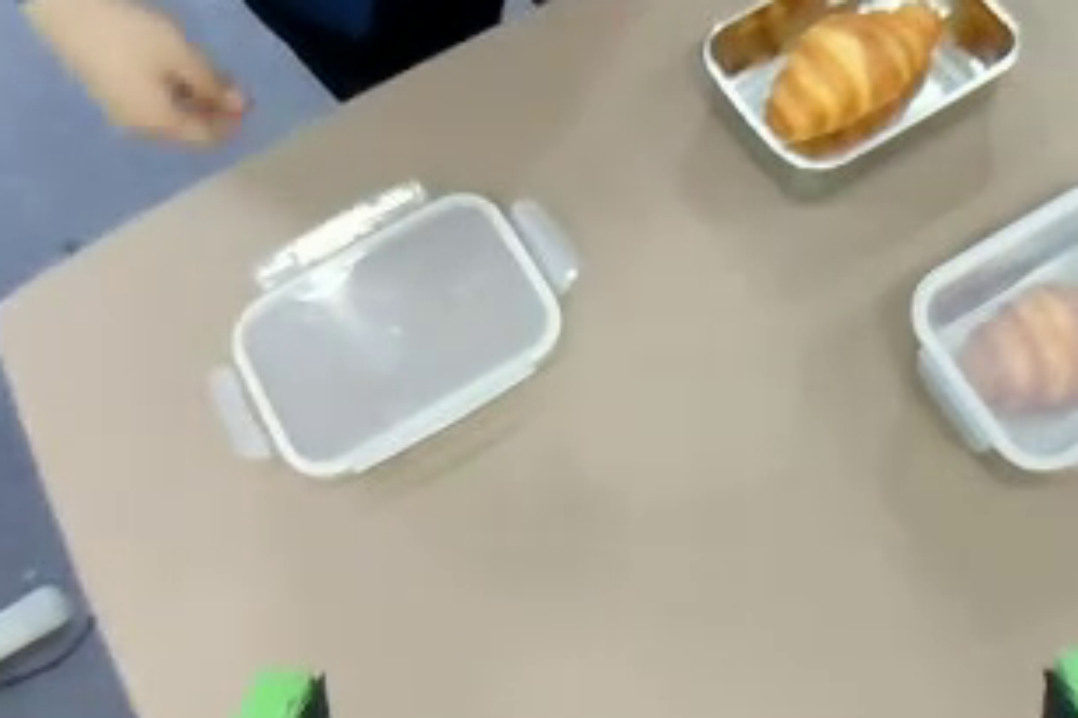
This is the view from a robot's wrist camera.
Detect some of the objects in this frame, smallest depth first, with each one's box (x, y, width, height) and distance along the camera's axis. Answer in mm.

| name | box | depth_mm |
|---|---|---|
| clear plastic lid | [234, 196, 340, 280] | 747 |
| croissant | [766, 4, 176, 143] | 775 |

